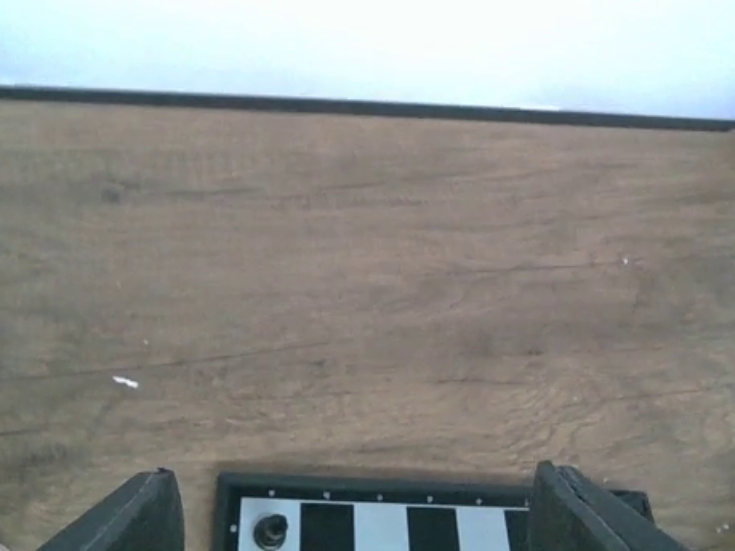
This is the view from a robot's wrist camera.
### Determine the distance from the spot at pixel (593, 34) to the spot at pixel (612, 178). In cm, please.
About 14.0 centimeters.

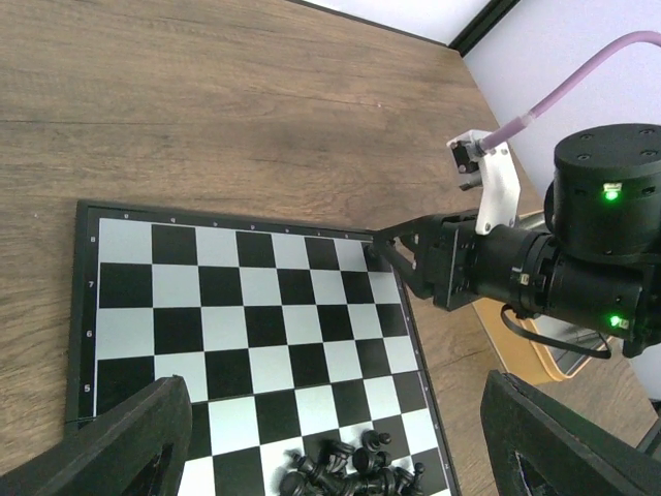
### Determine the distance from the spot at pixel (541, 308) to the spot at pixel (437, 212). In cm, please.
About 26.0 centimeters.

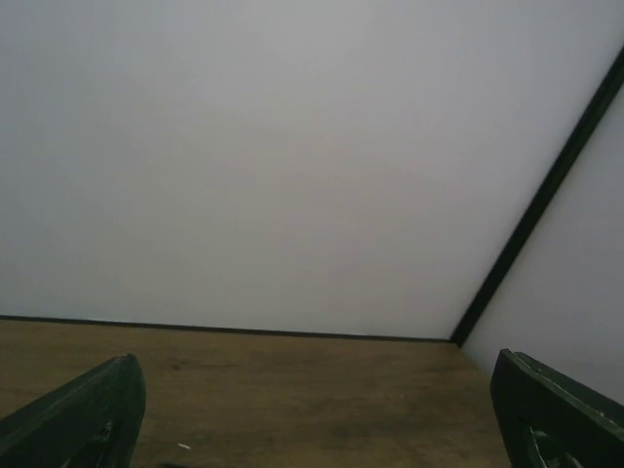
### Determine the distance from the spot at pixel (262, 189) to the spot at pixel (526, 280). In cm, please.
About 69.9 centimeters.

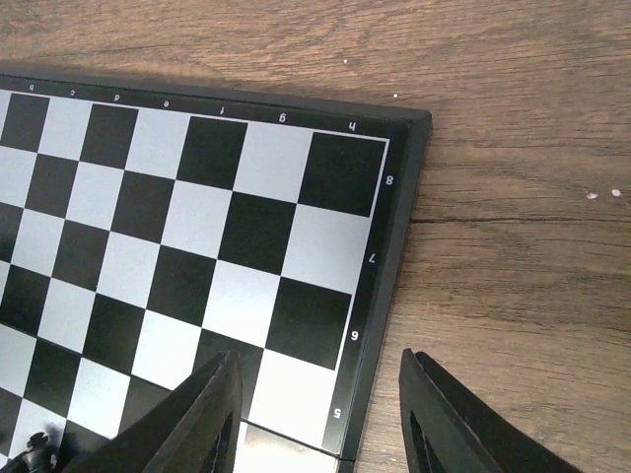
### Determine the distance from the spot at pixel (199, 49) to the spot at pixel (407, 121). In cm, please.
About 12.5 centimeters.

